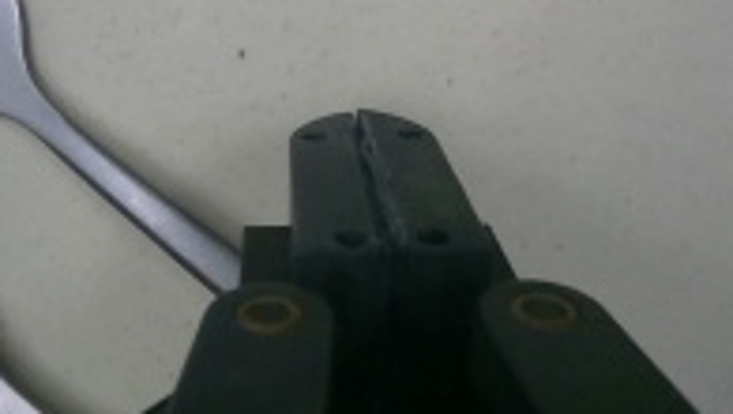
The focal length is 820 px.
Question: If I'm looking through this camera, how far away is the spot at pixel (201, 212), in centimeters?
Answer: 11.5 cm

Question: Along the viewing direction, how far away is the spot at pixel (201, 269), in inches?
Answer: 4.5 in

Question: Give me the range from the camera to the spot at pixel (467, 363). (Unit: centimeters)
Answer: 7.7 cm

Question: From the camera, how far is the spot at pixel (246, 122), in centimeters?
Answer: 11.4 cm

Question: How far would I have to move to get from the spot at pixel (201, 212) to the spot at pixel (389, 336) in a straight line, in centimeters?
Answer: 4.6 cm

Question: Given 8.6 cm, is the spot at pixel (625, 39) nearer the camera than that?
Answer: No

